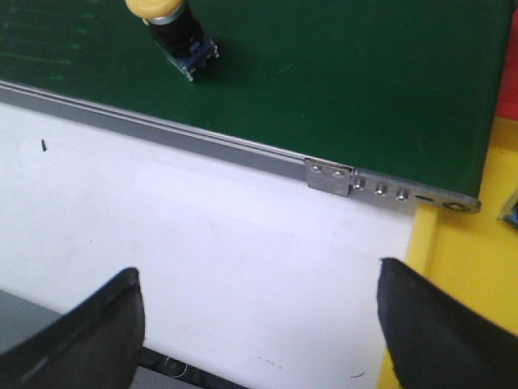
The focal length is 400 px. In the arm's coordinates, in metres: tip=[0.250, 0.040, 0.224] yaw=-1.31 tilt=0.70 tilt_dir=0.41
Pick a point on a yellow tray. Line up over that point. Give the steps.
Yellow tray: at (464, 253)
Going straight down, the gripper lands at: (299, 312)
Error right in the picture ≈ 0.126 m
Error up in the picture ≈ 0.039 m
Picture right, in the arm's axes = (cos(yaw), sin(yaw)) = (cos(-1.31), sin(-1.31)) = (0.258, -0.966)
Picture up, in the arm's axes = (-sin(yaw), cos(yaw)) = (0.966, 0.258)
Move = error right × picture right + error up × picture up = 0.126 × (0.258, -0.966) + 0.039 × (0.966, 0.258) = (0.070, -0.112) m
Goal = tip + move = (0.250, 0.040) + (0.070, -0.112) = (0.320, -0.072) m
Length of the move = √(0.070² + (-0.112)²) = 0.132 m
Lined up before moving (within 0.02 m)? 0.132 ≥ 0.02, so no
